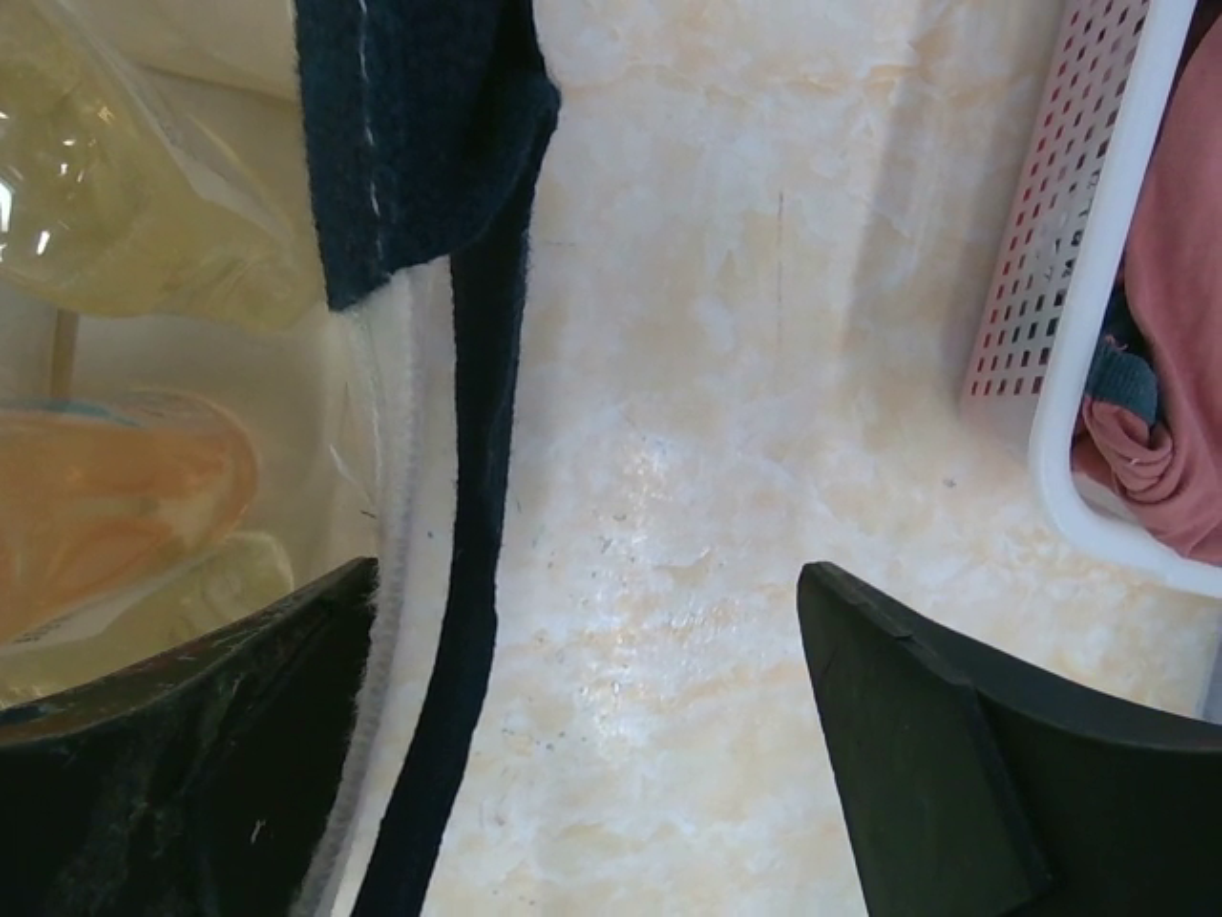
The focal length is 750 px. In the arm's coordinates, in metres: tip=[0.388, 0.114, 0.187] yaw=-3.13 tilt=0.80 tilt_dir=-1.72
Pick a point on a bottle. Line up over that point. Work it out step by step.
Bottle: at (121, 488)
Spot straight below the gripper: (531, 479)
Error right in the image ≈ -0.105 m
Error up in the image ≈ 0.011 m
Image right, in the arm's axes = (cos(yaw), sin(yaw)) = (cos(-3.13), sin(-3.13)) = (-1.000, -0.012)
Image up, in the arm's axes = (-sin(yaw), cos(yaw)) = (0.012, -1.000)
Move = error right × image right + error up × image up = -0.105 × (-1.000, -0.012) + 0.011 × (0.012, -1.000) = (0.105, -0.010) m
New position = tip + move = (0.388, 0.114) + (0.105, -0.010) = (0.493, 0.104) m
Distance to move = √(0.105² + (-0.010)²) = 0.105 m
Lined up before moving (within 0.02 m)? 0.105 ≥ 0.02, so no
